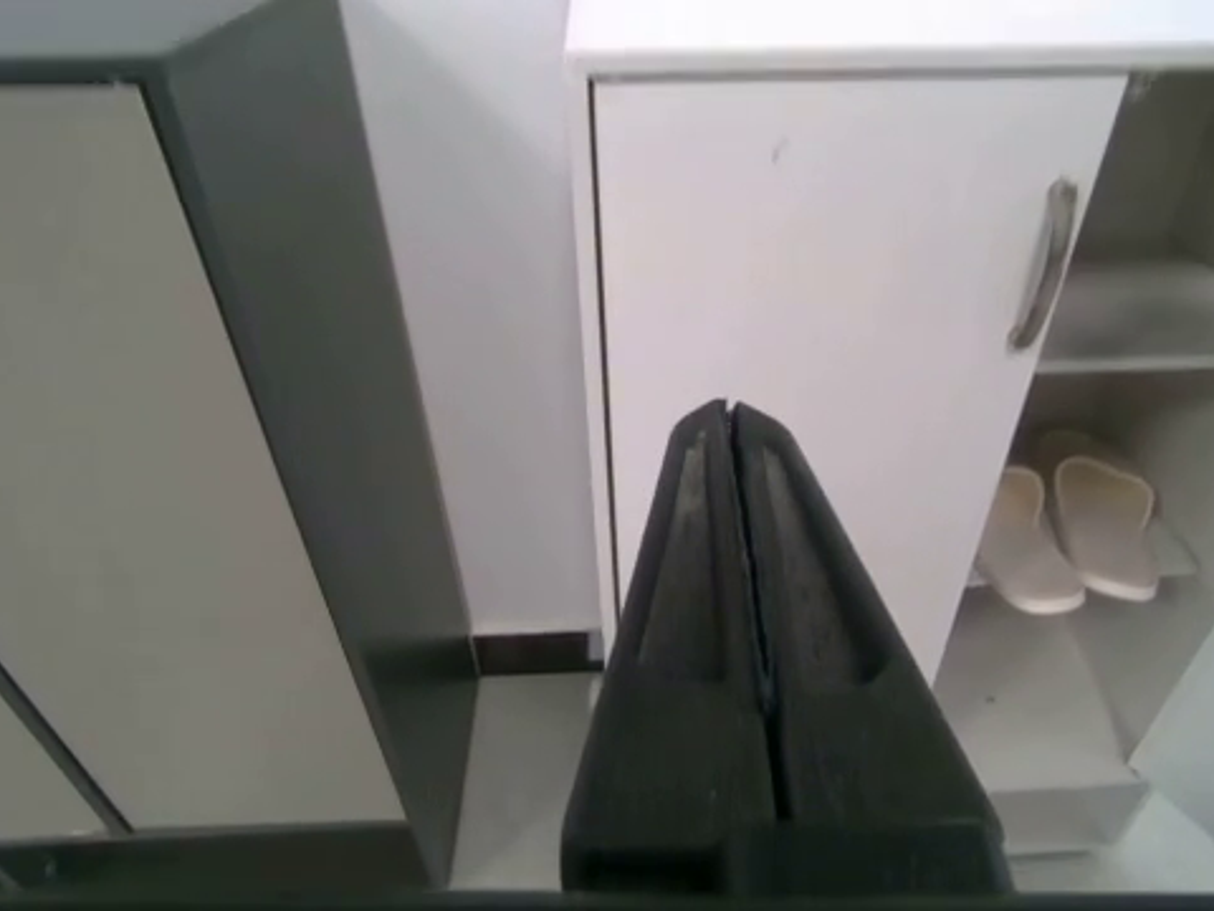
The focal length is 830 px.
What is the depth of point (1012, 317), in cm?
46.3
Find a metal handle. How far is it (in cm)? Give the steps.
Position in the image: (1060, 193)
Edge pixels: (1025, 348), (1070, 182)
Span in the image = √((1070 - 1025)² + (348 - 182)²) = 172 px
Physical span ≈ 9.4 cm
Distance from the camera = focal length × physical span / span in the image = 830 × 9.4 / 172 = 45.4 cm
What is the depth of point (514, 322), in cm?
76.0
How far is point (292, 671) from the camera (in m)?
0.618
